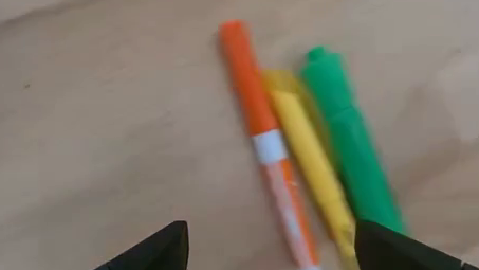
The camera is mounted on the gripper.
Query: If you stood where the camera is, facing the same way, which way, right or left, would you turn your head to look straight at the green marker at (324, 75)?
Result: Right
Query: If pixels are streamed from the bottom row upward, does the orange marker at (263, 126) arrive before the green marker at (324, 75)?
Result: Yes
